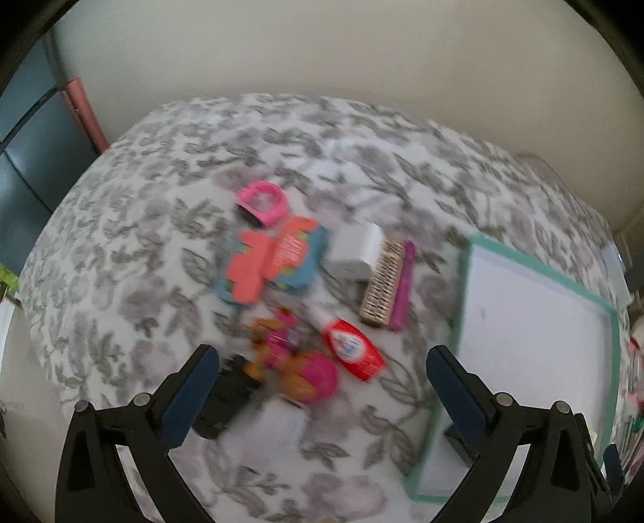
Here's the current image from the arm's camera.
**Tell me how far into the scene the magenta tube located at (x=403, y=286) sits, measured from the camera.**
Close to 20.0 cm.

**Tell me how far into the scene the red-and-white bottle located at (x=354, y=348) sits, measured from the camera.**
Close to 17.3 cm.

**Tell me how far into the scene the pink-haired doll located at (x=306, y=370) sits, measured from the camera.**
Close to 15.3 cm.

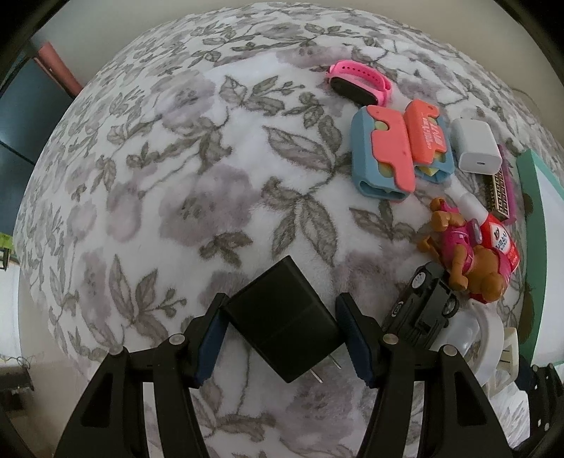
**Tell me how far into the scene the black charger located at (x=282, y=317) sits, measured from the camera.**
Close to 9.1 cm.

**Tell me how far into the scene point (x=165, y=190) sits, measured from the camera.**
Close to 14.7 cm.

**Tell me how far into the scene point (x=272, y=108) sits, measured from the camera.**
Close to 15.4 cm.

